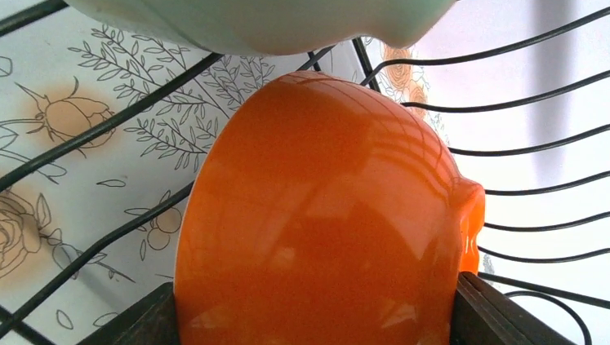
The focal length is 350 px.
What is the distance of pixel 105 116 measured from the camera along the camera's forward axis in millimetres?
113

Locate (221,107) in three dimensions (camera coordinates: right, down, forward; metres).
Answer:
(-0.035, -0.027, 0.145)

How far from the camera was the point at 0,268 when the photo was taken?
0.307 feet

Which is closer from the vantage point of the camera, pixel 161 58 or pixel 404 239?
pixel 404 239

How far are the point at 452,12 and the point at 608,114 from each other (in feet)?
0.403

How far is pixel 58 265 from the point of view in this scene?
10.3cm

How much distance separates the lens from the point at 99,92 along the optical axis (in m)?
0.111

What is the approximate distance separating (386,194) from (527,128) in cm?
25.0

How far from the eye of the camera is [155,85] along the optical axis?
125mm

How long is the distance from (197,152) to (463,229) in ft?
0.322

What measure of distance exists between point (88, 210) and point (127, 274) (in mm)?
26

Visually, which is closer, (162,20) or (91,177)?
(162,20)

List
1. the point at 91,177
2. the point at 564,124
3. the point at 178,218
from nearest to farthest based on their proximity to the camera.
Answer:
1. the point at 91,177
2. the point at 178,218
3. the point at 564,124

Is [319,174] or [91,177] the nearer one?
[319,174]

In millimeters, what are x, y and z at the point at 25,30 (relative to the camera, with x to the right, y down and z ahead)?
(-79, -40, 97)

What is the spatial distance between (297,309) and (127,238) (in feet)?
0.239

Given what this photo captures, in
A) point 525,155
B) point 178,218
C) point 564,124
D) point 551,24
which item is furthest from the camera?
point 525,155

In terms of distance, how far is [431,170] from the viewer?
92 millimetres

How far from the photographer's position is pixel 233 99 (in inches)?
5.88

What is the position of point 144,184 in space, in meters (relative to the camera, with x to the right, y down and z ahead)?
(-0.056, 0.004, 0.122)

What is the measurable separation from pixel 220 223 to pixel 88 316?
6.8 centimetres

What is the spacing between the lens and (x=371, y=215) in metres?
0.080

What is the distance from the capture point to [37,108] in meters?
0.099
